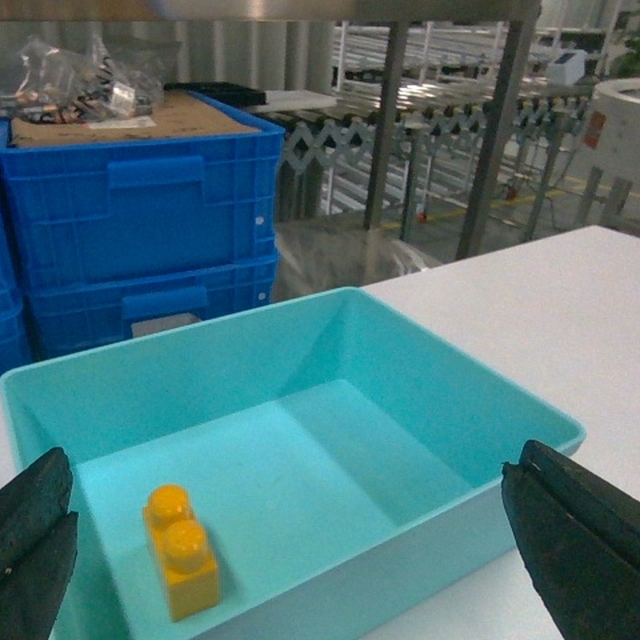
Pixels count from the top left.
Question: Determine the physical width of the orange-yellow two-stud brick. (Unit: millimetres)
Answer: 31 millimeters

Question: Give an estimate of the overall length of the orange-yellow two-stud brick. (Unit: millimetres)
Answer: 75 millimeters

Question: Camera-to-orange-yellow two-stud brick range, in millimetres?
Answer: 300 millimeters

